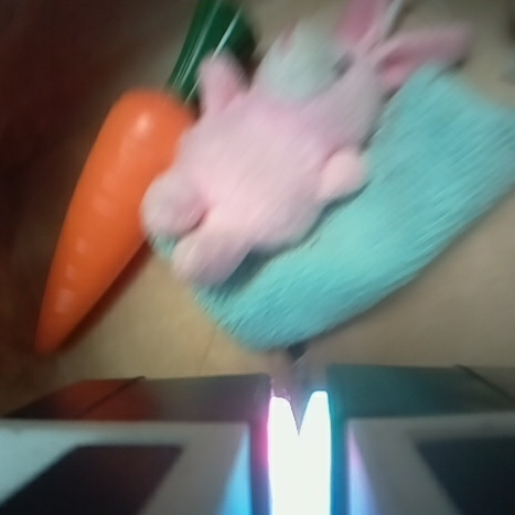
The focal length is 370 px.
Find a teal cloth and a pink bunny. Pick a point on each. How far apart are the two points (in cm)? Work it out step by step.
Teal cloth: at (449, 151), depth ≈ 8.9 cm
Pink bunny: at (270, 153), depth ≈ 9.3 cm
Offset across the image ≈ 4.5 cm
Depth offset = 9.3 - 8.9 = 0.4 cm
Distance = √(offset across the image² + depth offset²) = √(4.5² + 0.4²) = 4.5 cm
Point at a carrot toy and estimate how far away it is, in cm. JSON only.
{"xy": [100, 237], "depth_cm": 11.0}
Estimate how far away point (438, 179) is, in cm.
9.1
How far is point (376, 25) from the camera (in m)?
0.104
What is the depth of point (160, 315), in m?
0.131
